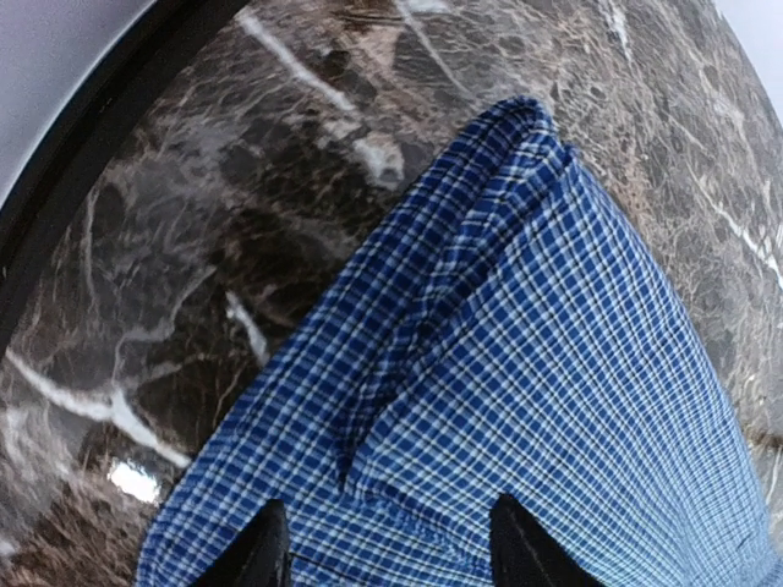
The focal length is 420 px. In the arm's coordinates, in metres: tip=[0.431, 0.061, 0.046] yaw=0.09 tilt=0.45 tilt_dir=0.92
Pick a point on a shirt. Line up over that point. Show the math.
Shirt: at (489, 341)
Where the gripper would land: (370, 483)
Gap right in the image: about 0.032 m
Gap up in the image: about 0.039 m
Image right, in the arm's axes = (cos(yaw), sin(yaw)) = (cos(0.09), sin(0.09)) = (0.996, 0.090)
Image up, in the arm's axes = (-sin(yaw), cos(yaw)) = (-0.090, 0.996)
Move = gap right * image right + gap up * image up = 0.032 * (0.996, 0.090) + 0.039 * (-0.090, 0.996) = (0.028, 0.042) m
Goal = tip + move = (0.431, 0.061) + (0.028, 0.042) = (0.459, 0.103) m
Length of the move = sqrt(0.028^2 + 0.042^2) = 0.050 m
Lined up before moving (within 0.02 m)? 0.050 >= 0.02, so no
